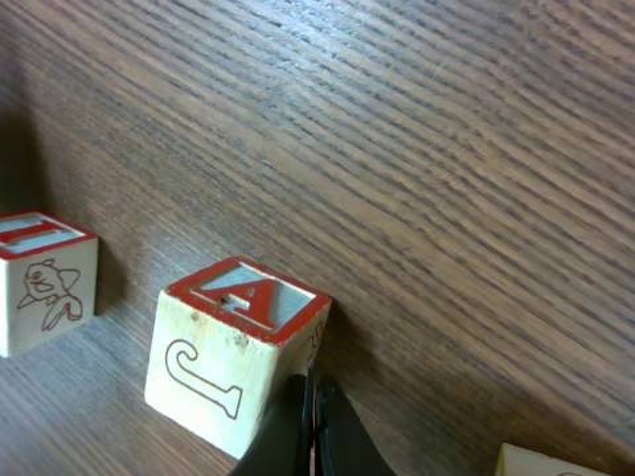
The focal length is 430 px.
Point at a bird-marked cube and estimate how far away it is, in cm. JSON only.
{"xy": [16, 258], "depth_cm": 11.1}
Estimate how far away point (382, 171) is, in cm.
9.7
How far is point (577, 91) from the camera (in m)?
0.080
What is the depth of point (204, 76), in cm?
10.9
